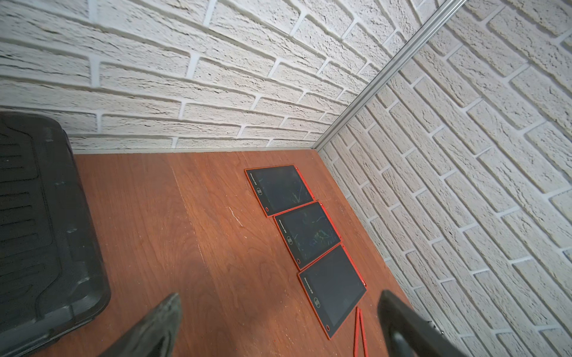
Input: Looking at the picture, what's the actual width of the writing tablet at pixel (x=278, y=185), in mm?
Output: 136 millimetres
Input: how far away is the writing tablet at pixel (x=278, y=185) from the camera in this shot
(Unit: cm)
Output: 59 centimetres
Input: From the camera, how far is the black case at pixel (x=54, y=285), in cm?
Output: 21 centimetres
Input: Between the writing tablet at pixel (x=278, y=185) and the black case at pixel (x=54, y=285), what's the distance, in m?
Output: 0.46 metres
